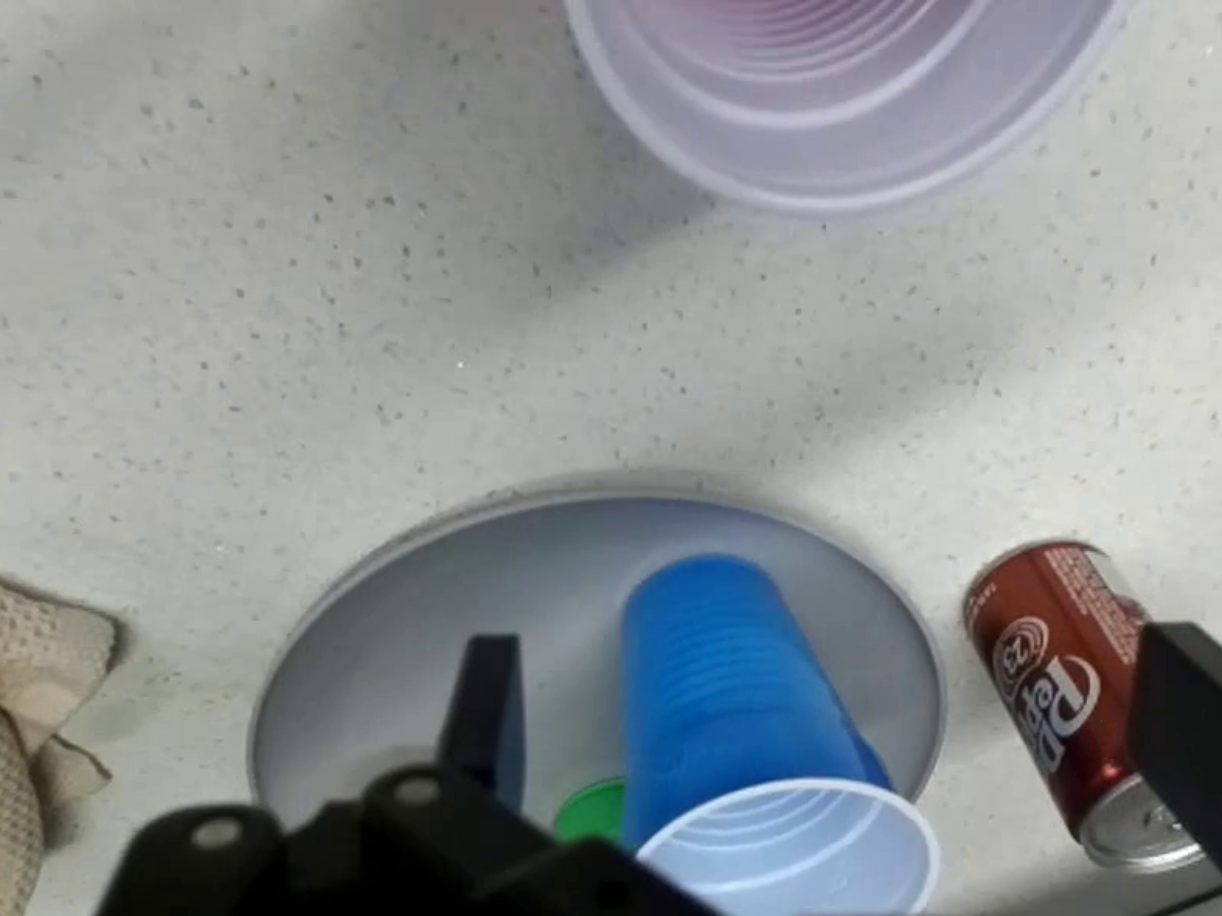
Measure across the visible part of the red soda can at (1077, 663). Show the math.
True size ≈ 11.6 cm
Edge pixels: (1018, 548), (1181, 865)
Size in pixels = √((1181 - 1018)² + (865 - 548)²) = 356 px
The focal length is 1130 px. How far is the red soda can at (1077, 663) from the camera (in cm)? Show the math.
Depth = focal length × true size / size in pixels = 1130 × 11.6 / 356 = 36.8 cm
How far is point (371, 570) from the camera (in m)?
0.367
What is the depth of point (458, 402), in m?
0.347
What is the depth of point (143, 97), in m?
0.281
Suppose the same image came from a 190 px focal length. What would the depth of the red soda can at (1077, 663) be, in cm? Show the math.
Depth = focal length × true size / size in pixels = 190 × 11.6 / 356 = 6.2 cm
